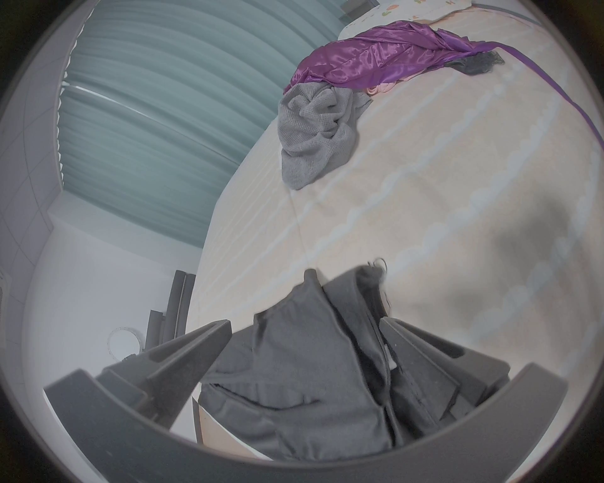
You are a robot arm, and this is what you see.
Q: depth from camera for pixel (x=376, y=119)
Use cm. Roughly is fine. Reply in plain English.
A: The camera's distance to pixel (x=376, y=119) comes out to 21 cm.
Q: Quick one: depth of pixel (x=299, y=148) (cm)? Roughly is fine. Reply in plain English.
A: The estimated depth of pixel (x=299, y=148) from the camera is 24 cm.
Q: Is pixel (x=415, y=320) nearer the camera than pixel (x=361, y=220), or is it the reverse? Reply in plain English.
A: Weighing pixel (x=415, y=320) against pixel (x=361, y=220) for camera distance, the nearer is pixel (x=415, y=320).
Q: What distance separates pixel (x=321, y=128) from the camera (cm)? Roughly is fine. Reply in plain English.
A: Along the camera's viewing axis, pixel (x=321, y=128) is 22 cm out.
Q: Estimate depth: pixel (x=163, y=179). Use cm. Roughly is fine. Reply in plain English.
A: The camera sees pixel (x=163, y=179) at a depth of 134 cm.
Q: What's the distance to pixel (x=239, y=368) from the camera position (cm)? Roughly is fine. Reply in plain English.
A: Relative to the camera, pixel (x=239, y=368) sits at a depth of 24 cm.
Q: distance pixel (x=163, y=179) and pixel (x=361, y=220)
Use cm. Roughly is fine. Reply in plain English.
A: From pixel (x=163, y=179) to pixel (x=361, y=220) it is 204 cm.
